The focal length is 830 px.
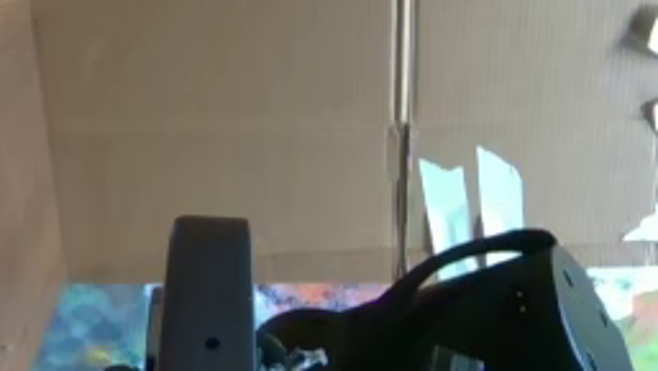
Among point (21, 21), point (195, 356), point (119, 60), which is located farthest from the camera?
point (119, 60)

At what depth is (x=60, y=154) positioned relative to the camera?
1021 mm

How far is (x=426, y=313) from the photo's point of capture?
27.3cm

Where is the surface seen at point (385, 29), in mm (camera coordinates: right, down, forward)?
(63, -183, 992)

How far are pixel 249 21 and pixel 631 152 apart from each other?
480 mm

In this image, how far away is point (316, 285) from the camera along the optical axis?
3.712 ft

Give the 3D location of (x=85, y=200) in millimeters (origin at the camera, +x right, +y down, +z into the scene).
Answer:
(-315, 22, 1053)

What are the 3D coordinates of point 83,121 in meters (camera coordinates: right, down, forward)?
(-0.305, -0.078, 1.005)

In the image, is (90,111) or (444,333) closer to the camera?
(444,333)

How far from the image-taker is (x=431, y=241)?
43.82 inches

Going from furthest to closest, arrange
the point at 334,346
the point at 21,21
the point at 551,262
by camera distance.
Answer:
the point at 21,21 → the point at 334,346 → the point at 551,262

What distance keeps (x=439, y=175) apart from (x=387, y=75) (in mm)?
146

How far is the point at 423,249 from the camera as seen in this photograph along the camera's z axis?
1.12 meters

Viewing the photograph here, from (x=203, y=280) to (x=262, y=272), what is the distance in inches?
40.73

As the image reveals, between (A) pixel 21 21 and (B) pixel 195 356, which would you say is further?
(A) pixel 21 21

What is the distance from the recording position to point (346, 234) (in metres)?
1.10

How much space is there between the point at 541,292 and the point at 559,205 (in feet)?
2.87

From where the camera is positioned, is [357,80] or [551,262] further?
[357,80]

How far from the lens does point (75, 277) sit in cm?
110.0

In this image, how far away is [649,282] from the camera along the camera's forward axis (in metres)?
1.16

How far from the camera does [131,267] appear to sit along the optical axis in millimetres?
1102

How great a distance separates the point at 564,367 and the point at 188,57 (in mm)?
798
